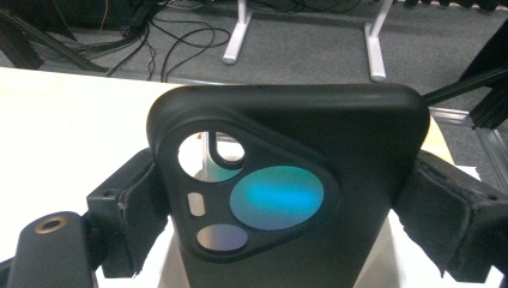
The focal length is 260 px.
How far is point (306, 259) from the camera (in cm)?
9.7
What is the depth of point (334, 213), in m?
0.085
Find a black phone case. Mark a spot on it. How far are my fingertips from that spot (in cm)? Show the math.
Where the fingertips would meet: at (274, 163), depth ≈ 11.2 cm
Black phone case: at (310, 180), depth ≈ 7.9 cm
Ahead = object depth - fingertip depth = 7.9 - 11.2 = -3.3 cm
Right of the fingertips ≈ 0.9 cm
Down from the fingertips ≈ 0.3 cm
Distance = sqrt(ahead^2 + right^2 + down^2) = sqrt((-3.3)^2 + 0.9^2 + 0.3^2) = 3.4 cm
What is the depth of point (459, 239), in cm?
6.6
